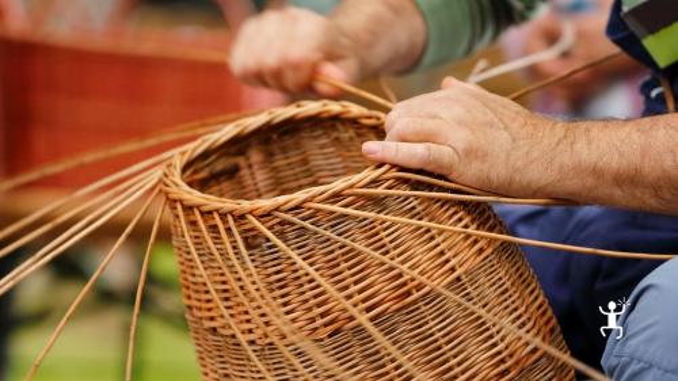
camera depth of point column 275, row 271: 1.4 meters
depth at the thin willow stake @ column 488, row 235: 1.4 meters
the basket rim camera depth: 1.5 meters
